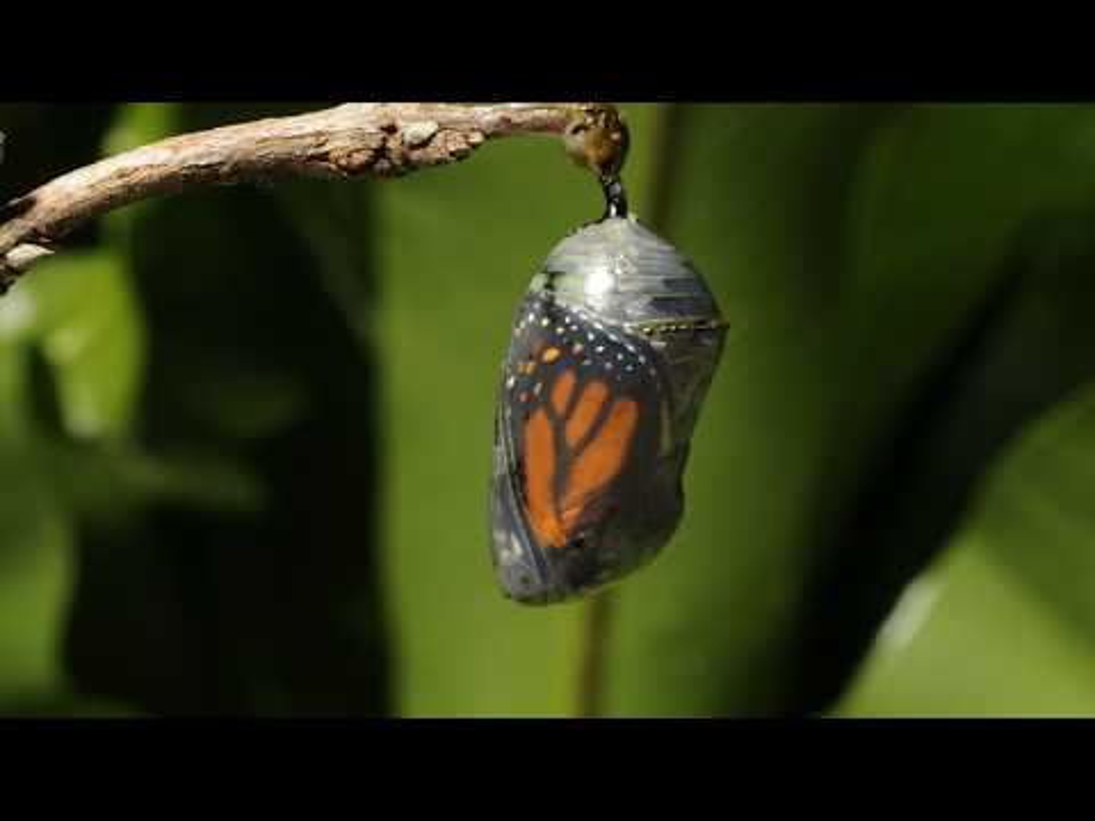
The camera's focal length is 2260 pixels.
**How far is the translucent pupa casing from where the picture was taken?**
15.2cm

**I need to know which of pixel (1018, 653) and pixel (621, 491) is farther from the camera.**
Pixel (1018, 653)

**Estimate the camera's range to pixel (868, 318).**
20.5cm

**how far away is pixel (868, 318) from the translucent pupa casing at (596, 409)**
6.0cm

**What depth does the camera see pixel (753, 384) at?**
19.9cm

